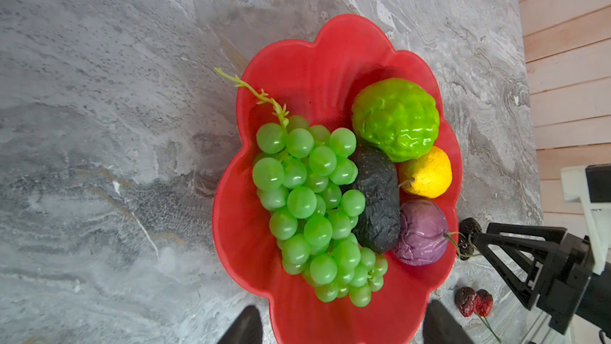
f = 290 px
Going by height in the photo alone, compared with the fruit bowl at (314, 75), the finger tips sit lower.
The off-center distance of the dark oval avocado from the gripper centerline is 3 centimeters to the right.
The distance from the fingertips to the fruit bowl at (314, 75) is 18 centimeters.
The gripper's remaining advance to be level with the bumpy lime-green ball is 16 centimeters.
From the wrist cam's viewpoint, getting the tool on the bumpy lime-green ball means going up.
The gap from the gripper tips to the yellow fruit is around 19 centimeters.
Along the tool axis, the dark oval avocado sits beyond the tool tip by 13 centimeters.
